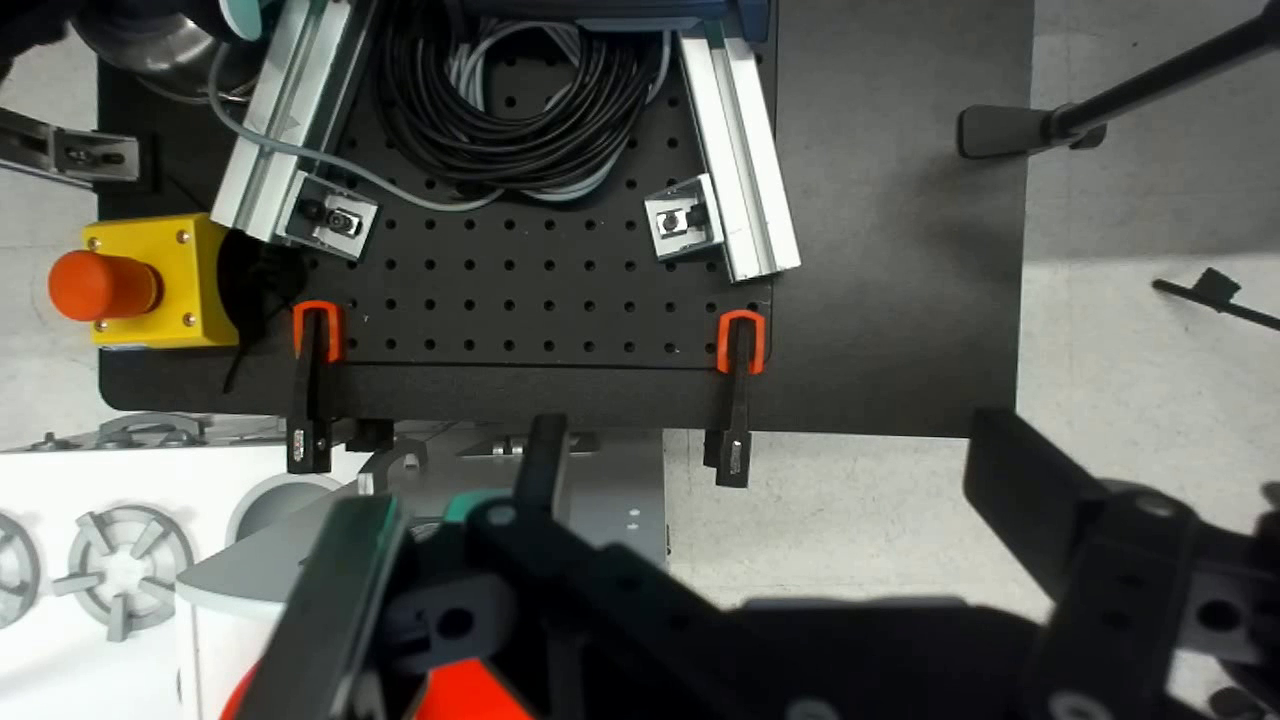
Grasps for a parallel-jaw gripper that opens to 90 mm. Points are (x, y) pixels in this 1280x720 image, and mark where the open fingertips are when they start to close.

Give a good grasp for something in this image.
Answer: [[709, 394], [760, 395]]

